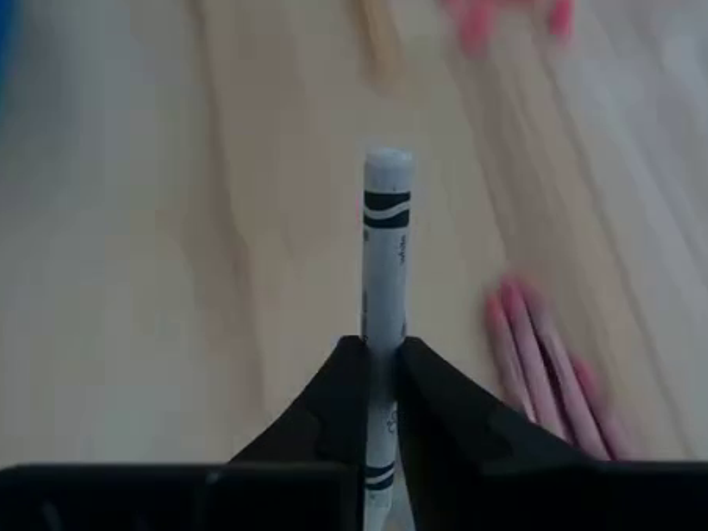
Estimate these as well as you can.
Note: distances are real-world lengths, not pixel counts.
Between point (39, 237) and point (558, 423), the distance is 0.217m.
Between point (304, 231) and point (101, 450), the distance is 0.113m.
Between point (127, 257) and point (35, 350), the distance is 0.048m.
Point (35, 350) lies at roughly 0.186m from the camera.
The estimated depth of point (127, 257) from the camera is 0.203m.
